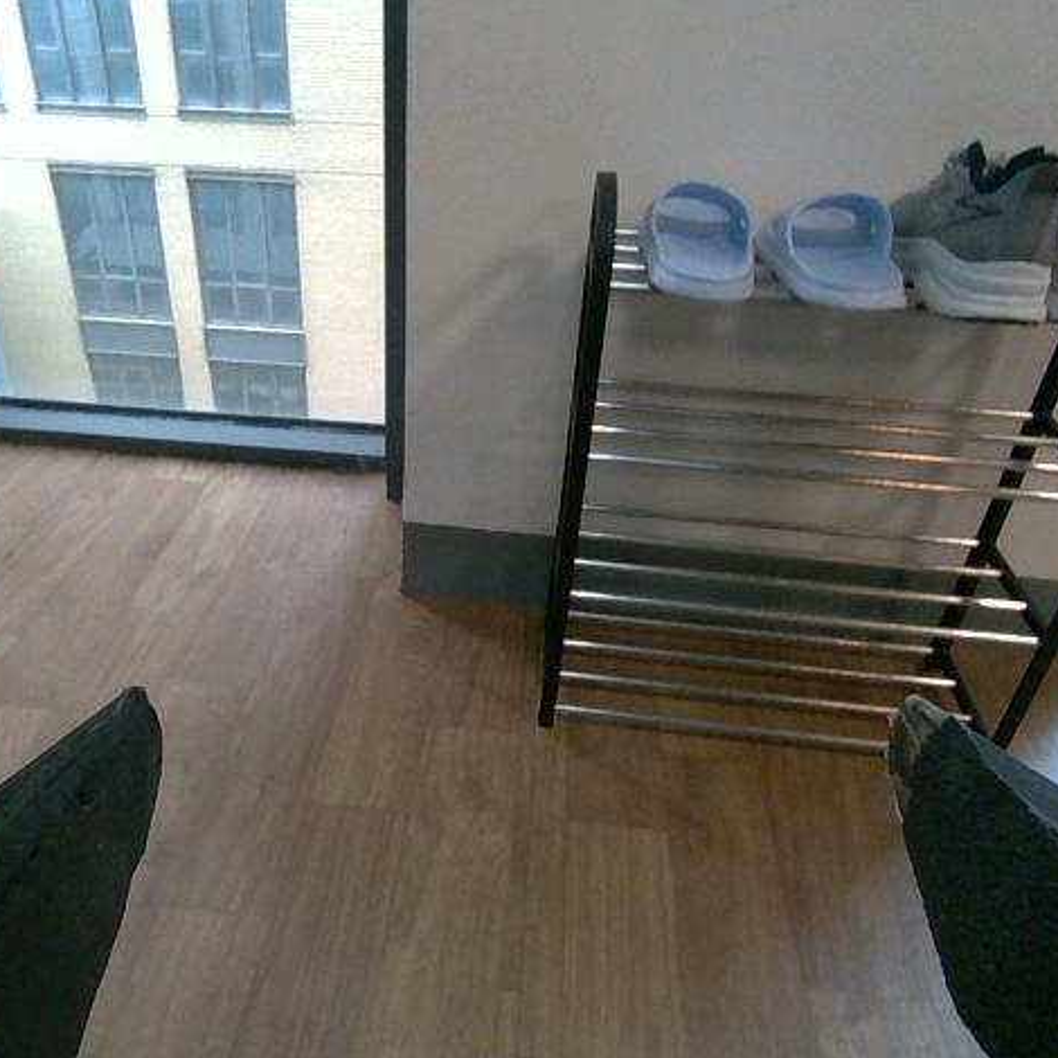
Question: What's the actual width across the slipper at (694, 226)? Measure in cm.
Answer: around 9.2 cm

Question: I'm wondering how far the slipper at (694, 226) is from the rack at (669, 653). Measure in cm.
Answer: around 48.5 cm

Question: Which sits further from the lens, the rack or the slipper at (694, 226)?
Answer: the rack

